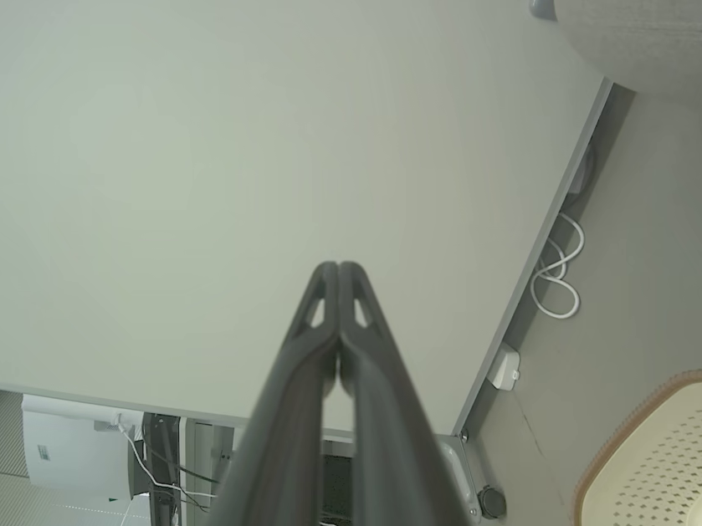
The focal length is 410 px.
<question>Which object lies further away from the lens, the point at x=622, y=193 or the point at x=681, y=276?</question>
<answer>the point at x=622, y=193</answer>
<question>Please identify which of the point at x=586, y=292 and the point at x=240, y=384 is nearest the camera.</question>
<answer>the point at x=586, y=292</answer>
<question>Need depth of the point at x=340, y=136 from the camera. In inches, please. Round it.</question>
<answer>27 in</answer>
